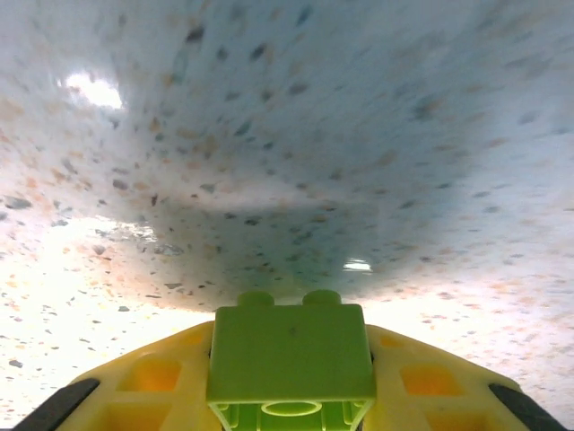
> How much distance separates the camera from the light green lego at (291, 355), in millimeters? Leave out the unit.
67
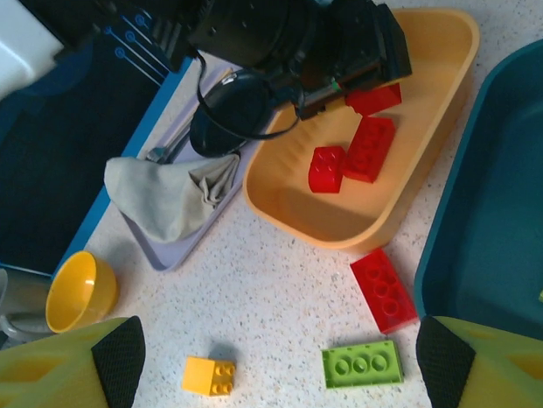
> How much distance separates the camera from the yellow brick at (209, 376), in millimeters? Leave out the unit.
328
